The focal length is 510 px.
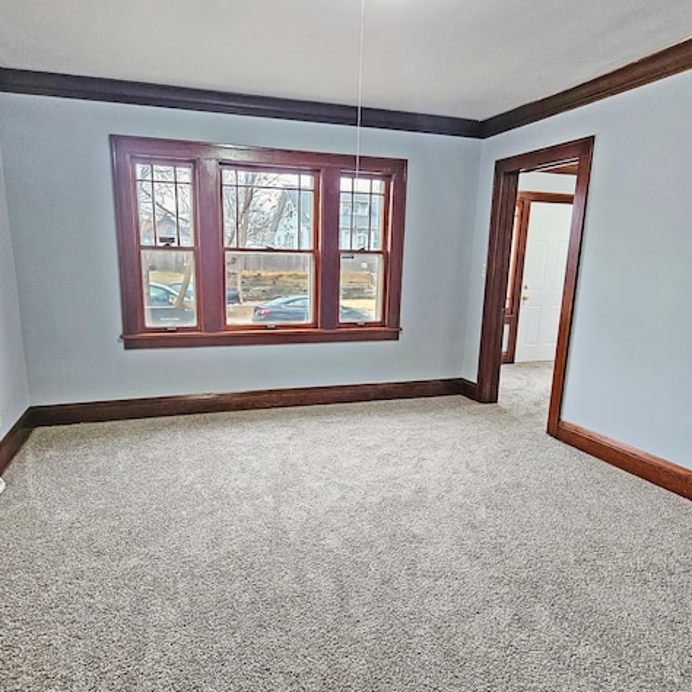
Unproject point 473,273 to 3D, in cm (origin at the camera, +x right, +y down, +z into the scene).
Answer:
(119, -67, 496)

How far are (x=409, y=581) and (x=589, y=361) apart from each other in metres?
2.36

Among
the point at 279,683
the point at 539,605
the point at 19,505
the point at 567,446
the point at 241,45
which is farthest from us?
the point at 567,446

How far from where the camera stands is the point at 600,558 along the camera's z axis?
7.73 ft

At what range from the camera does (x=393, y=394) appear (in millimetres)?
4900

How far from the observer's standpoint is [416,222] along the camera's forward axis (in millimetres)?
4749

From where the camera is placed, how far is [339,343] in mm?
4664

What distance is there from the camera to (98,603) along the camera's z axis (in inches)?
73.3

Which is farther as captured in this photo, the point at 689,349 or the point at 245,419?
the point at 245,419

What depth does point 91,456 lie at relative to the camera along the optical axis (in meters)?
3.25

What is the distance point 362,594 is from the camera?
201 cm

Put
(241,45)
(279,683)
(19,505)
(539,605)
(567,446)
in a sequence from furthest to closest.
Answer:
(567,446)
(241,45)
(19,505)
(539,605)
(279,683)

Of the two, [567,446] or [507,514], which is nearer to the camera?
[507,514]

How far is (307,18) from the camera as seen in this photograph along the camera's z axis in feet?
8.94

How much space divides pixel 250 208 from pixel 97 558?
3016mm

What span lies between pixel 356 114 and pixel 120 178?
77.4 inches

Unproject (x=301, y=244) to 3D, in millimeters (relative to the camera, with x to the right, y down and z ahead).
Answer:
(-401, -875, 4491)

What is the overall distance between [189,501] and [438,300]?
3115 millimetres

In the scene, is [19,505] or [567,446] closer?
[19,505]

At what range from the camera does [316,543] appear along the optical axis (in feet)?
7.76

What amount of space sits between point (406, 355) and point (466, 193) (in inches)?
62.3

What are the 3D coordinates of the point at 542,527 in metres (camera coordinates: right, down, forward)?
(0.99, 0.93, 2.61)

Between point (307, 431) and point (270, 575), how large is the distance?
1.83 metres
